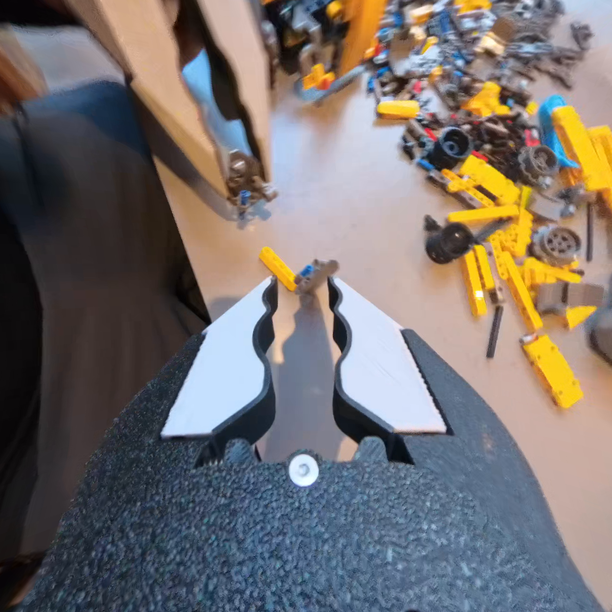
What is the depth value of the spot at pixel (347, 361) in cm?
8.3 cm.
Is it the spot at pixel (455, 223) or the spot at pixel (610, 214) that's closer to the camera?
The spot at pixel (455, 223).
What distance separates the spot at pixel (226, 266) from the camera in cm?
19.8 cm.
